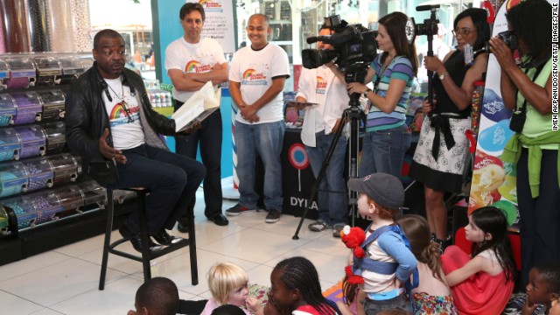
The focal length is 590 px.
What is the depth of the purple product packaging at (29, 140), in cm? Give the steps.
Endpoints: (31, 125), (31, 157)
True size ≈ 22.7 cm
Size in pixels = 157 − 125 = 32 px
Distance = focal length × true size / size in pixels = 590 × 22.7 / 32 = 418.5 cm
